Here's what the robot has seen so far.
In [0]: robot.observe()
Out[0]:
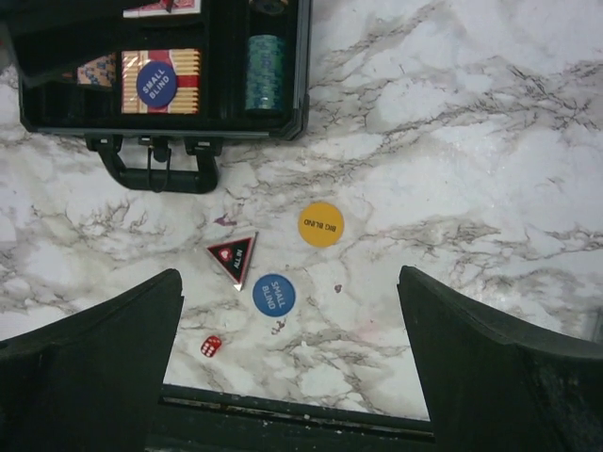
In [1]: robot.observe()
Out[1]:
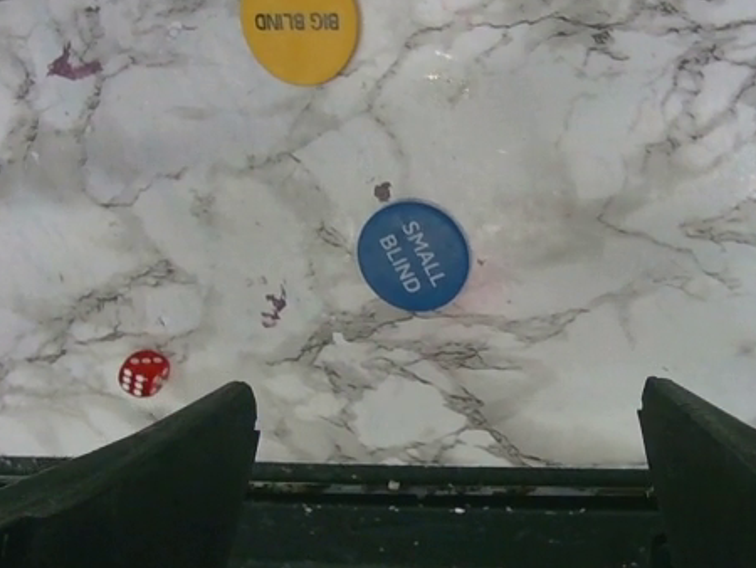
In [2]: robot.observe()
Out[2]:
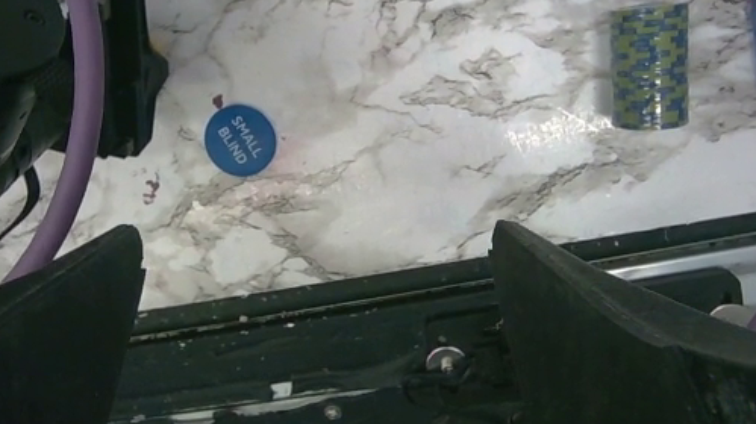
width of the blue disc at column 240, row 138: 49 millimeters
